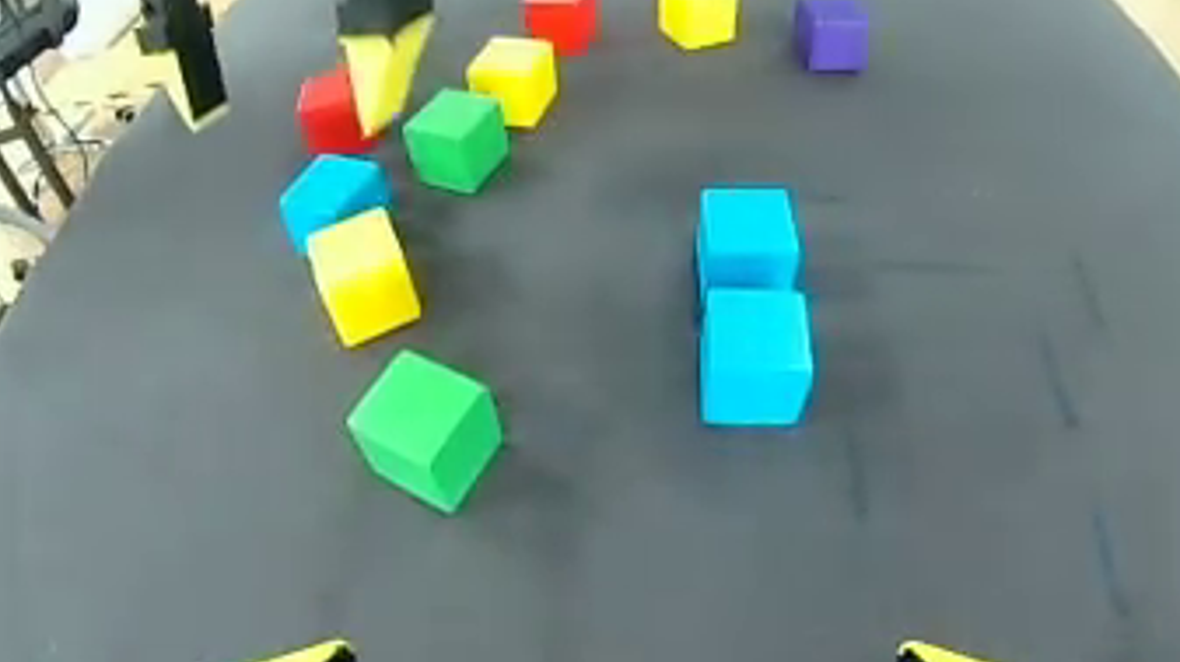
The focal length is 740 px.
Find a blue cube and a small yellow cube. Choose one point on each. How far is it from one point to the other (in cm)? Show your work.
Blue cube: pixel (758, 366), depth: about 20.6 cm
Small yellow cube: pixel (362, 271), depth: about 22.5 cm
Offset across the image: about 12.8 cm
Depth offset = 22.5 - 20.6 = 1.9 cm
Straight-line distance = sqrt(offset across the image^2 + depth offset^2) = sqrt(12.8^2 + 1.9^2) = 12.9 cm
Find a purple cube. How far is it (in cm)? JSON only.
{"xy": [828, 26], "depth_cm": 32.4}
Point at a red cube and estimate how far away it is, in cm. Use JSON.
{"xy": [554, 8], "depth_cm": 33.3}
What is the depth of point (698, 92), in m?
0.333
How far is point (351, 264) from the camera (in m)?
0.226
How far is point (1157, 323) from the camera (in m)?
0.255
